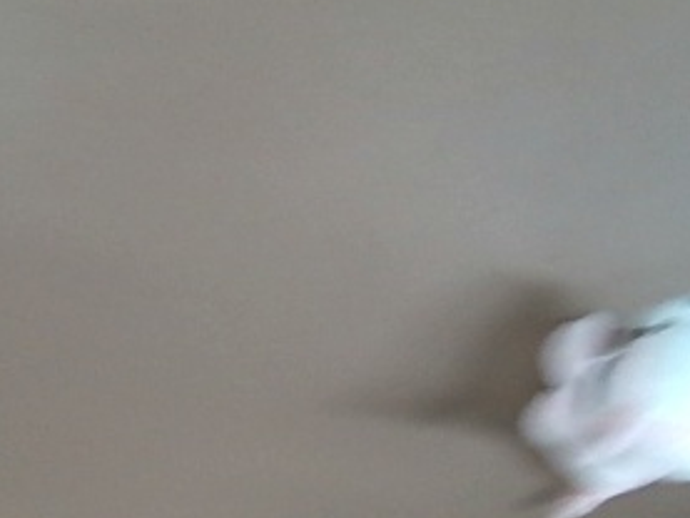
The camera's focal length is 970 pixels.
Operator: Compute the depth of the surface at (x=48, y=419) in camera coordinates.
Robot: I'd say 651mm.
Operator: If you measured straight from the surface at (x=75, y=317) to the surface at (x=457, y=125) with a ruler, what would you get?
Robot: I'd say 297mm.
Operator: the depth at the surface at (x=38, y=277)?
Robot: Roughly 640mm from the viewpoint.
Operator: At what distance from the camera does the surface at (x=41, y=46) appear?
Robot: The camera is 626mm from the surface at (x=41, y=46).
Operator: What's the z-distance of the surface at (x=457, y=125) from the camera?
Robot: Looks like 697mm.
